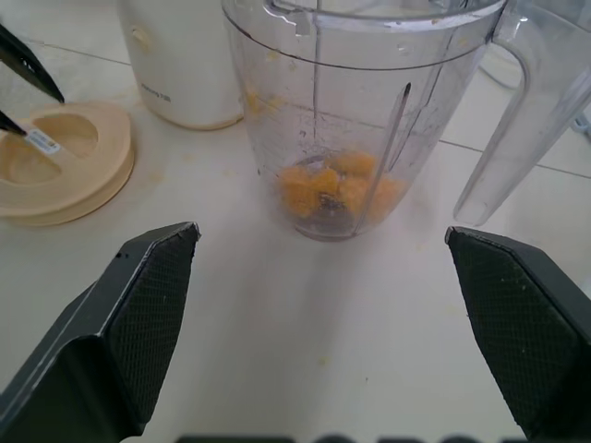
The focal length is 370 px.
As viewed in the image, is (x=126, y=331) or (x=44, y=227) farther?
(x=44, y=227)

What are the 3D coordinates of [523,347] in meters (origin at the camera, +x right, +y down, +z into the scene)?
(0.044, 0.024, 0.069)

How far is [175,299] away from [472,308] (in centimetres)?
7.1

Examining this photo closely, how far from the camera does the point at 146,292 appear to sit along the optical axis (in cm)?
6.8

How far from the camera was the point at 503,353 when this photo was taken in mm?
75

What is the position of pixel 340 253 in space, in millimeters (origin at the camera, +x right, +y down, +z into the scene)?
(37, 24, 273)

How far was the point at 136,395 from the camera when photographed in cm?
6.4

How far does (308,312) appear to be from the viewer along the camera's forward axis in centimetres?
24.6

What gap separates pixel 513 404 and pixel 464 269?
0.107 feet

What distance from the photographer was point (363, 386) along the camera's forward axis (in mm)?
217

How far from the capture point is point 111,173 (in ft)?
0.971

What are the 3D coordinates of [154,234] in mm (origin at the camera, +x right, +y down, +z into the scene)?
(-32, 3, 85)

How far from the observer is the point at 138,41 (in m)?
0.276

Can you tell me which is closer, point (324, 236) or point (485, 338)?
point (485, 338)

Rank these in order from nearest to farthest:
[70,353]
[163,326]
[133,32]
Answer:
[70,353] < [163,326] < [133,32]

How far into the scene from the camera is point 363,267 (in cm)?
26.6

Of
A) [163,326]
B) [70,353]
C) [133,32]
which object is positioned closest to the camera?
[70,353]

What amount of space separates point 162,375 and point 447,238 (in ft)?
0.272

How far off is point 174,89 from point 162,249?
0.845ft

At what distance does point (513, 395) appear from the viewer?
7.2 cm

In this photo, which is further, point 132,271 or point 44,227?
point 44,227

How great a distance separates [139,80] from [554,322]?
1.081 ft
